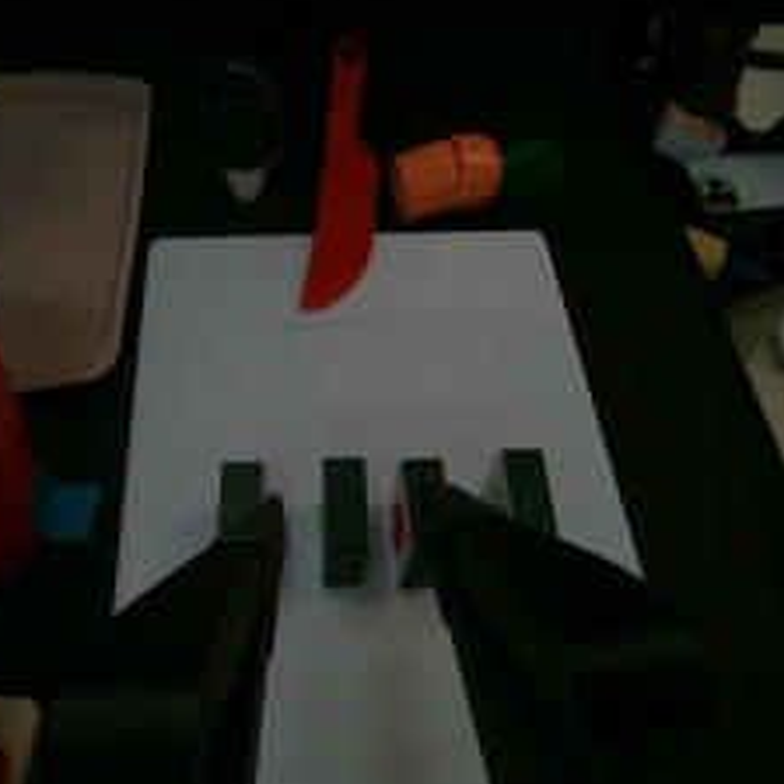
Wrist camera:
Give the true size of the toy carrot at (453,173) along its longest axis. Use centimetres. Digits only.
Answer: 11.7
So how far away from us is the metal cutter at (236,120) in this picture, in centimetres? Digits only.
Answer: 37.6
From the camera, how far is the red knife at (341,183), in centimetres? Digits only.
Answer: 35.2
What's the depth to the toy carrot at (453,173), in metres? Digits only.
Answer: 0.336
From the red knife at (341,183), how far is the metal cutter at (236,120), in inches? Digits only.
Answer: 3.4
